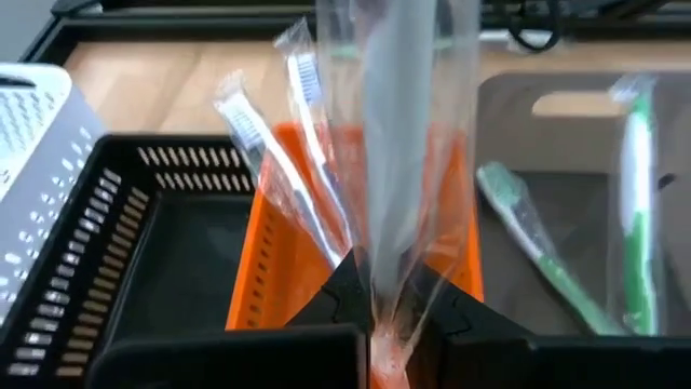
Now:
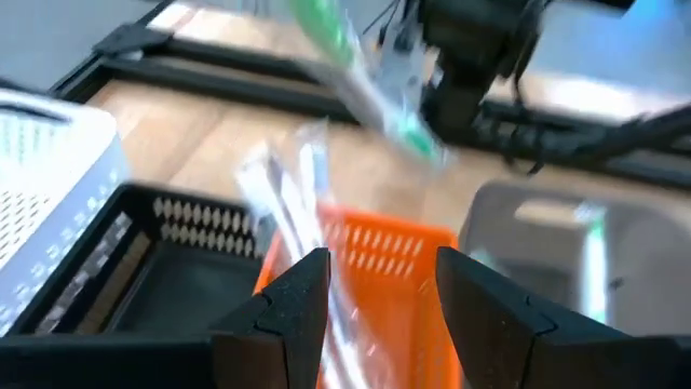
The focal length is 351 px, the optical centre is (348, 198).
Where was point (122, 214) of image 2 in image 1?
[106, 171]
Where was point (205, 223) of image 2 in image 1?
[196, 165]
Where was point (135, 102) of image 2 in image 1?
[108, 60]
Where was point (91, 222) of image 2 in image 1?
[75, 183]
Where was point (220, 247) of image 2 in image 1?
[220, 187]
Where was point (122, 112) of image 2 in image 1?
[97, 73]
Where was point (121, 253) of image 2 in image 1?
[118, 211]
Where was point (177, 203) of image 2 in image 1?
[160, 150]
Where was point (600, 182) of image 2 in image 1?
[638, 43]
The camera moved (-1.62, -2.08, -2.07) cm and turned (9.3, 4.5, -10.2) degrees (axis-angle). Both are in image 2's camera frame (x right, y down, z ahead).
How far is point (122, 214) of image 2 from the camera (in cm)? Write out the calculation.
Match in image 1: (106, 171)
Lens distortion: small
Corrected for the turn = (106, 171) rotated by (-9.3, -4.5, 10.2) degrees = (70, 181)
Parallax in x = 70 - 122 = -52 px
Pixels from centre = 70 - 348 = -278 px
Depth = (focal length * move right - pixels from centre * move ahead) / parallax = (351 * (-1.62) - (-278) * (-2.07)) / (-52) = (-568.62 - 575.46) / (-52) = -1144.08 / (-52) = 22.0 cm
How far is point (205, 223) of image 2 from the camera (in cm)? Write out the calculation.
Match in image 1: (196, 165)
Lens distortion: small
Corrected for the turn = (196, 165) rotated by (-9.3, -4.5, 10.2) degrees = (167, 192)
Parallax in x = 167 - 205 = -38 px
Pixels from centre = 167 - 348 = -181 px
Depth = (focal length * move right - pixels from centre * move ahead) / parallax = (351 * (-1.62) - (-181) * (-2.07)) / (-38) = (-568.62 - 374.67) / (-38) = -943.29 / (-38) = 24.8 cm
